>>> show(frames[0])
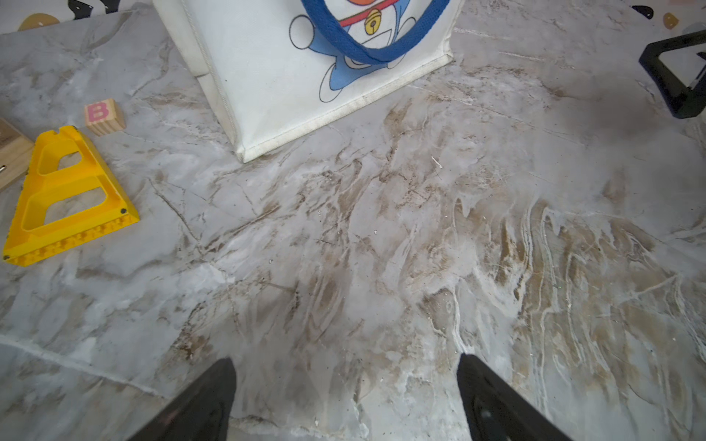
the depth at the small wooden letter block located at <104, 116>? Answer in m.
0.264m.
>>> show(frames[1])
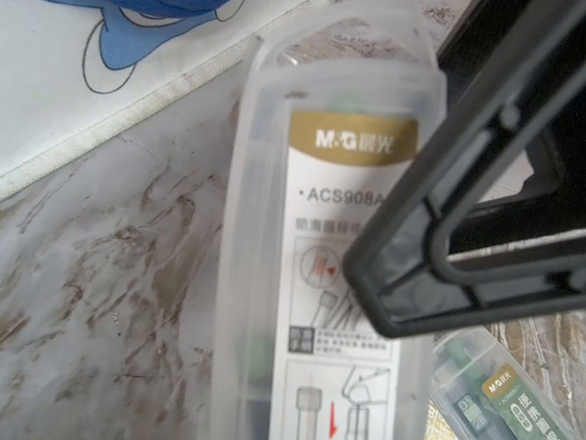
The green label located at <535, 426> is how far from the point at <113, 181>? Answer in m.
0.256m.
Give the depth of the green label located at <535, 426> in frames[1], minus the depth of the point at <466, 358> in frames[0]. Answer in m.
0.088m.
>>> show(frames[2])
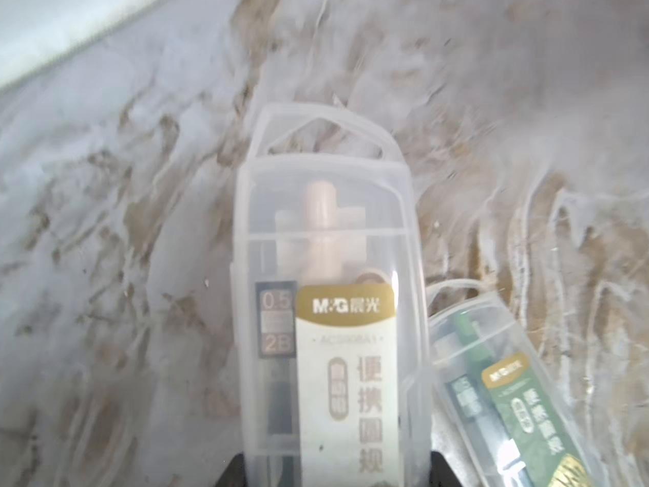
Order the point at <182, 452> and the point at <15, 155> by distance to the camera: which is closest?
The point at <182, 452>.
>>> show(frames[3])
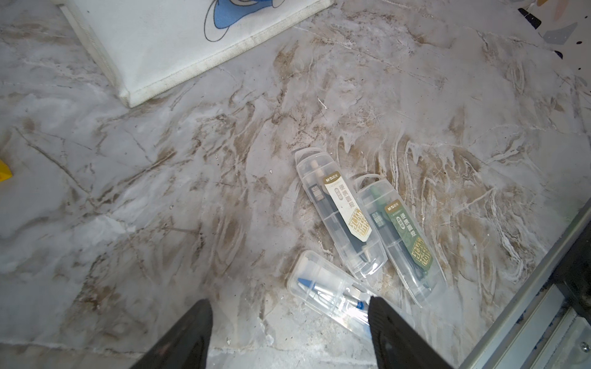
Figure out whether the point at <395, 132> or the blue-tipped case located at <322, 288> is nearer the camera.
The blue-tipped case located at <322, 288>.
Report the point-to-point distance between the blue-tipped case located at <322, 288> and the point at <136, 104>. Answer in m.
0.262m.
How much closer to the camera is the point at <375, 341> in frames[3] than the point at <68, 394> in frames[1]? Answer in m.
0.095m.
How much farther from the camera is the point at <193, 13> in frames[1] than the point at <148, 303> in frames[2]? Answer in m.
0.053m.
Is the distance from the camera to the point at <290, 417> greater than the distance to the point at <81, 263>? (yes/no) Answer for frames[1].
No.
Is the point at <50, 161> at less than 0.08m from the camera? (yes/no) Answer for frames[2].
No.
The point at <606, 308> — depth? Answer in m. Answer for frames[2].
0.163m.
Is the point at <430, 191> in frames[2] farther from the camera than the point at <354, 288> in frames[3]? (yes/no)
No.
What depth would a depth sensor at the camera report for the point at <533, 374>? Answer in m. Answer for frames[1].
0.210m.
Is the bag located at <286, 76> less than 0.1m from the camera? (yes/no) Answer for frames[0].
No.
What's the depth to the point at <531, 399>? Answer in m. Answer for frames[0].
0.197m.
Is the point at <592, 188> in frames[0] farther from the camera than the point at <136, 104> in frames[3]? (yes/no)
Yes.
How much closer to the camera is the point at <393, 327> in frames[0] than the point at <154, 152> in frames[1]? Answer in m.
0.041m.
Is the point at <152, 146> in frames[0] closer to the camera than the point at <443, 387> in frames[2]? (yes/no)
No.
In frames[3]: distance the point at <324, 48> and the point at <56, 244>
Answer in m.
0.355m.
